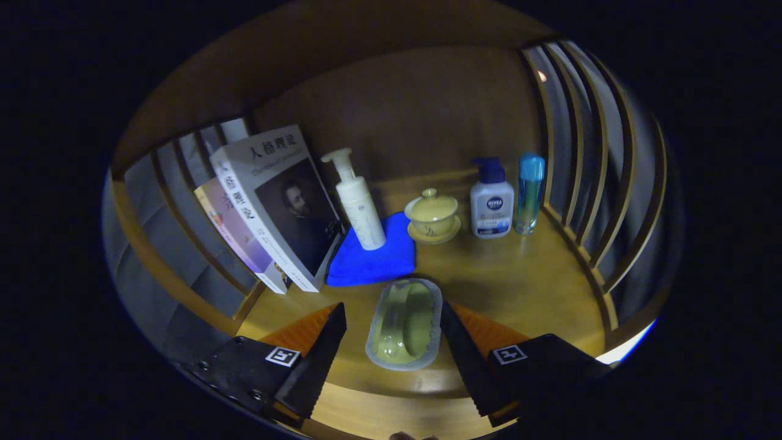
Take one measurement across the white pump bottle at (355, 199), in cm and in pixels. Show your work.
Real span ≈ 4.3 cm
Edge pixels: (341, 206), (369, 193)
Apparent span = √((369 − 341)² + (206 − 193)²) = 31 px
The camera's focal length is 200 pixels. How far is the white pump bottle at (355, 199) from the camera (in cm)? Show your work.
Depth = focal length × real span / apparent span = 200 × 4.3 / 31 = 27.7 cm
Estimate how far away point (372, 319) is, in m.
0.21
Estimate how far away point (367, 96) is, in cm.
24.5
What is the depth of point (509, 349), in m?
0.06
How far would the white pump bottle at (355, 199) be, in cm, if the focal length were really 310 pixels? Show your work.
Depth = focal length × real span / apparent span = 310 × 4.3 / 31 = 43.0 cm
